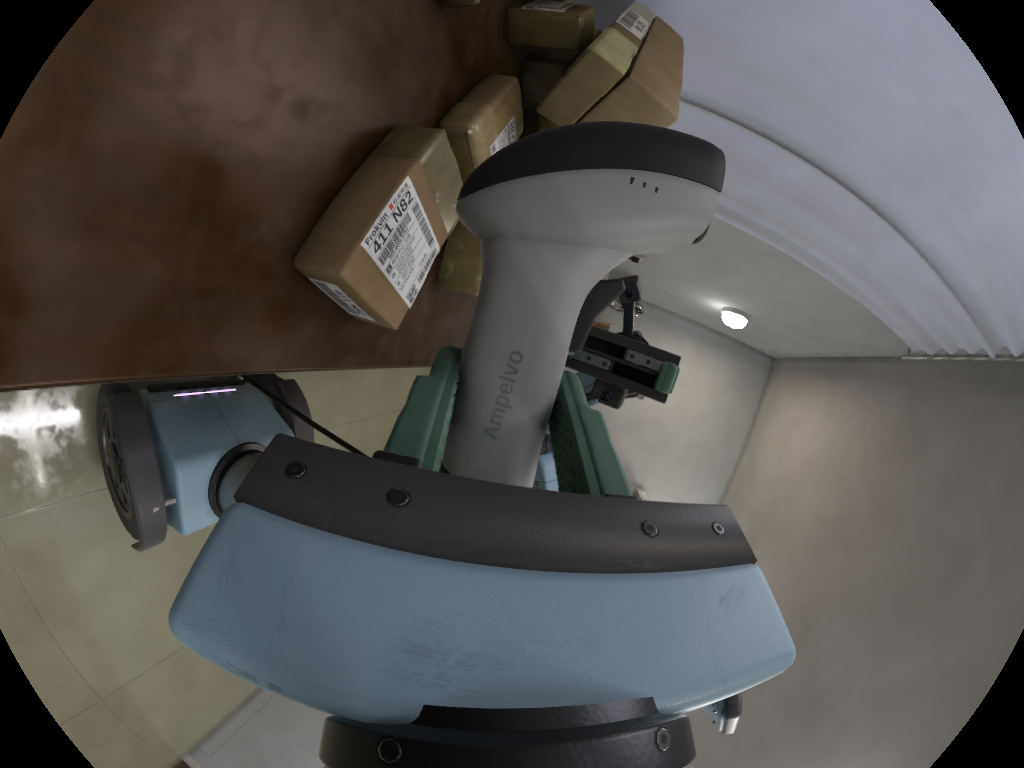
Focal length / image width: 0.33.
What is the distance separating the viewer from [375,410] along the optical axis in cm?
178.3

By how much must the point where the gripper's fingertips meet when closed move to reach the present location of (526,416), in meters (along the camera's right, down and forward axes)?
(0.008, 0.015, -0.028)

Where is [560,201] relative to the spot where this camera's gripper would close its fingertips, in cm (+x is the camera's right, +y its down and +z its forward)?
(1.7, -5.1, -6.2)

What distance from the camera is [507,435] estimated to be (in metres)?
0.127

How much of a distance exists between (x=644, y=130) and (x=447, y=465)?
0.470 feet

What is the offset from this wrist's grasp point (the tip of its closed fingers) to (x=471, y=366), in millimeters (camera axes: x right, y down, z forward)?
(-12, -4, -30)

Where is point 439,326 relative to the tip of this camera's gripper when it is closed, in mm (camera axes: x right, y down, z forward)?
(-87, -68, 258)

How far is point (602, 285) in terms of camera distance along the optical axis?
0.389ft

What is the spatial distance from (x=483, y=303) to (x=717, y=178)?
0.092 m

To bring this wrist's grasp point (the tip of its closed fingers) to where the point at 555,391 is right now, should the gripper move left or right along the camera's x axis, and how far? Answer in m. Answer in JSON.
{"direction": "right", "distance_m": 0.019}

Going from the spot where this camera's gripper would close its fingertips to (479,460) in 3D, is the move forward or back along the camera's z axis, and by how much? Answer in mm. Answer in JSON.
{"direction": "back", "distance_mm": 22}

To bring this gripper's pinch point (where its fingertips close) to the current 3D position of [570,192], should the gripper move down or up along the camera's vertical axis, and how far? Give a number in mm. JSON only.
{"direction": "up", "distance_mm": 54}

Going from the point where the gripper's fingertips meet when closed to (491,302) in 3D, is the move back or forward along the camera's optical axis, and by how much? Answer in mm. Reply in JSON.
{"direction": "back", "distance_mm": 37}

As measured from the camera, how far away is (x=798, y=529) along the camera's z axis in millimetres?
1410

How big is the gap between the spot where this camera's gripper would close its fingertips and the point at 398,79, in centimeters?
22.2

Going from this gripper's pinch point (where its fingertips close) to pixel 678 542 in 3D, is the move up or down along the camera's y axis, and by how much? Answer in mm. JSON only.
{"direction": "down", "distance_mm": 36}

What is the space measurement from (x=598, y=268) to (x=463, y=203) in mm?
51

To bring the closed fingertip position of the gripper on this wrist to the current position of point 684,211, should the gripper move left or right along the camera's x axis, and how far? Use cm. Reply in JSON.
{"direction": "right", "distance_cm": 5.6}

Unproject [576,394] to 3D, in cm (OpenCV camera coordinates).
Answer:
(2.5, 0.4, 13.3)

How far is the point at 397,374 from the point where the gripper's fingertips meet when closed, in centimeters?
187.0
